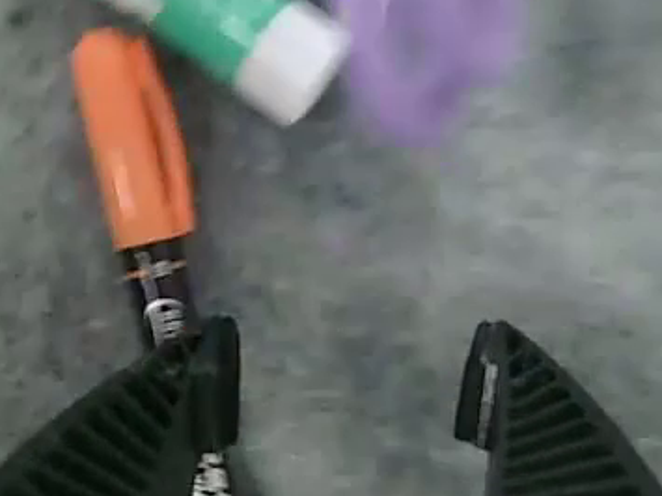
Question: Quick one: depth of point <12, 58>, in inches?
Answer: Depth: 6.6 inches.

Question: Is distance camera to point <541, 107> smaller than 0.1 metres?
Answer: no

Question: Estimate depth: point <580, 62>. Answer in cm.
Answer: Depth: 16.9 centimetres.

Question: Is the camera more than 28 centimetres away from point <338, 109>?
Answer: no

